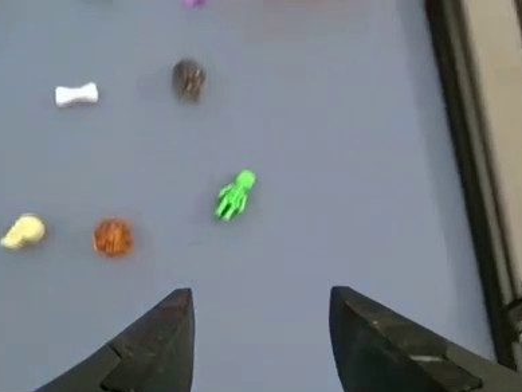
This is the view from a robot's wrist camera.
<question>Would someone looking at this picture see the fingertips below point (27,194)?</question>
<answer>Yes.</answer>
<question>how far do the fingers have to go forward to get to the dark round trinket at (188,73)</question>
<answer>Approx. 19.9 cm.</answer>
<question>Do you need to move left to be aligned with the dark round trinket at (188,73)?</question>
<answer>yes</answer>
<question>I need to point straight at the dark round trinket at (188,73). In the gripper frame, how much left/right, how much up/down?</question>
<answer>Left: 3.0 cm / up: 5.7 cm.</answer>
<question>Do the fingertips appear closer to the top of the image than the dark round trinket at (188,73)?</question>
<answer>No.</answer>
